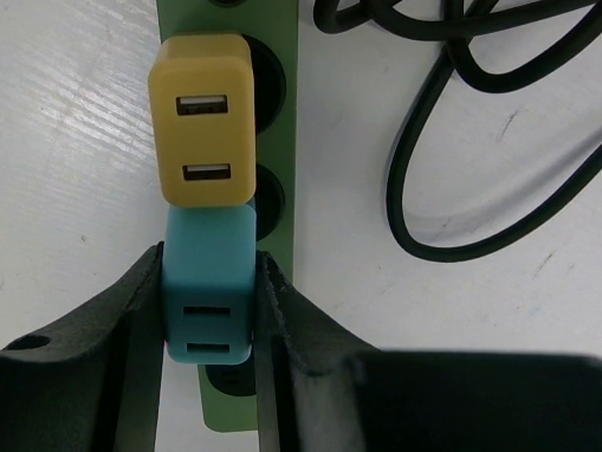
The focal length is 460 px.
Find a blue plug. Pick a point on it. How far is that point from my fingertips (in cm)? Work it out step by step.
Where the fingertips would meet: at (214, 259), depth ≈ 14.9 cm
Blue plug: at (207, 260), depth ≈ 12.7 cm
Ahead = object depth - fingertip depth = 12.7 - 14.9 = -2.2 cm
Right of the fingertips ≈ -0.1 cm
Down from the fingertips ≈ -0.2 cm
Total distance = √(ahead² + right² + down²) = √((-2.2)² + (-0.1)² + (-0.2)²) = 2.2 cm
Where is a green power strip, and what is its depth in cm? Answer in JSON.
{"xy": [279, 0], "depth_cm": 14.7}
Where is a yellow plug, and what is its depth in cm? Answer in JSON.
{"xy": [202, 136], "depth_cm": 11.7}
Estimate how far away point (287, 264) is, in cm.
19.7
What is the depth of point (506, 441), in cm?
3.0
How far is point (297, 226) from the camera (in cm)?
22.0
